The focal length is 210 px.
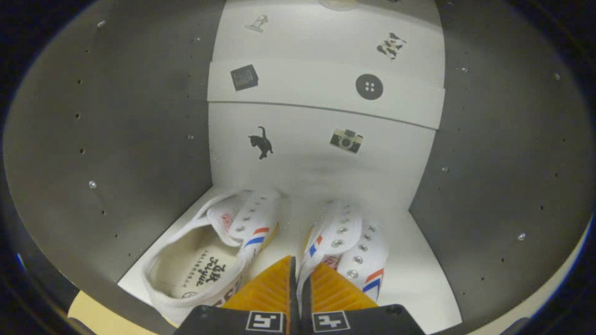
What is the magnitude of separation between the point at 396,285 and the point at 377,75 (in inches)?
11.89

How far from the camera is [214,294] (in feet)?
0.33

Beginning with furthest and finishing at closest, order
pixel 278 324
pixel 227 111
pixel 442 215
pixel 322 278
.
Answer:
pixel 227 111
pixel 442 215
pixel 322 278
pixel 278 324

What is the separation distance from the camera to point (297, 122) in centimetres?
28.7

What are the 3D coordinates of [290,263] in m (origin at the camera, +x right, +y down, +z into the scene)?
(-0.005, 0.077, 0.130)

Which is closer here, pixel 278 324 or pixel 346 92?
pixel 278 324

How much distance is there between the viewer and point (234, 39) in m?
0.24

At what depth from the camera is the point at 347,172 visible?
1.003 feet

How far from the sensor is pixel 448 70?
0.687 ft

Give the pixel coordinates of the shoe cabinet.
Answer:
(107, 155)

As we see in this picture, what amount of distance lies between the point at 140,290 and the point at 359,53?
1.378 feet

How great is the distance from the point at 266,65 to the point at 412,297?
0.38 m

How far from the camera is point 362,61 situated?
0.24 metres

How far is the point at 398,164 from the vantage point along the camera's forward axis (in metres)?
0.29

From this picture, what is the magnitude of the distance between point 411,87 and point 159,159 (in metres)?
0.35

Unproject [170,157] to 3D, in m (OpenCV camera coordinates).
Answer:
(-0.155, -0.017, 0.216)

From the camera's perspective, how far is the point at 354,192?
317 millimetres

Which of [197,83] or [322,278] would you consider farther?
[197,83]
